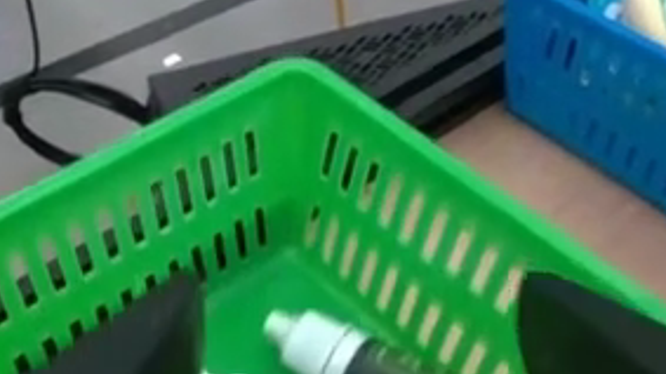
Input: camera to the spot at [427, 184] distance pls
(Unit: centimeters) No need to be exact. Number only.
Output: 17
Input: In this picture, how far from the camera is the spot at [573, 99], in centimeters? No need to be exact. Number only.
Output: 24
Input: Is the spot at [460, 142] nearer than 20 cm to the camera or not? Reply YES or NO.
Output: NO.
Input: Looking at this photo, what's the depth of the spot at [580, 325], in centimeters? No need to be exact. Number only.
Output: 9
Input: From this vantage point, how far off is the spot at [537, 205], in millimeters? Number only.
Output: 241
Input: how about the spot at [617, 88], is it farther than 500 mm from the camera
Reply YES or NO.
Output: NO.
